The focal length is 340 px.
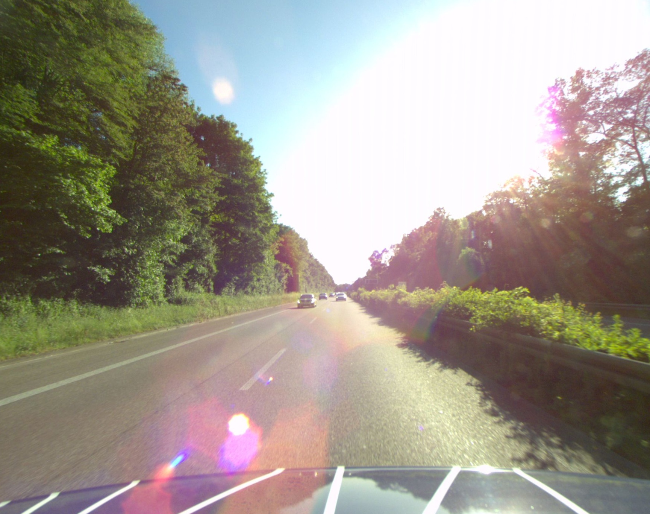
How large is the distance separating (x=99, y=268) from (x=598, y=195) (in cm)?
4124

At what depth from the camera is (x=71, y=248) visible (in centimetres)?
1592

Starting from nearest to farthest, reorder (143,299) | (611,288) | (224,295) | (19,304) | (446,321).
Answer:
(446,321)
(19,304)
(143,299)
(611,288)
(224,295)

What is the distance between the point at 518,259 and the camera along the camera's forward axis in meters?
40.4

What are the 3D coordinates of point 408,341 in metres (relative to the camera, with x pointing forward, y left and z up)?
(10.37, -2.64, -2.67)

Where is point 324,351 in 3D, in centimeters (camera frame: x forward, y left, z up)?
(937, -2, -267)

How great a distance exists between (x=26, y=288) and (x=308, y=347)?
12.9 meters

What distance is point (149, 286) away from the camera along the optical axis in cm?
1986

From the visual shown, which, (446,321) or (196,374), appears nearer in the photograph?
(196,374)

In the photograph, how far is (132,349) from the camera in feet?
36.6

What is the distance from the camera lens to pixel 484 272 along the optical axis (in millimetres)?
44395

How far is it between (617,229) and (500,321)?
25022 mm

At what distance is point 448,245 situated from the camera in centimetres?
6828

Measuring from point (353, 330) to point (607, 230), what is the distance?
22.9 m

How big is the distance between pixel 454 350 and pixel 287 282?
6886 cm

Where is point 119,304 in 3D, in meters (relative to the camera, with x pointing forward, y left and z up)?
(17.84, 10.40, -2.53)

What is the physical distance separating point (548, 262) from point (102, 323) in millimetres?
34267

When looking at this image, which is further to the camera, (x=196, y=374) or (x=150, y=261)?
(x=150, y=261)

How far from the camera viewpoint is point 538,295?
32.5 metres

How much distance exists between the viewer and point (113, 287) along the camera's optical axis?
1813cm

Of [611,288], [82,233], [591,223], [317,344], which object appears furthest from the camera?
[591,223]

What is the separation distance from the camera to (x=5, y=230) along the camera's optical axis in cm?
1307

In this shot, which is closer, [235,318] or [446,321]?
[446,321]
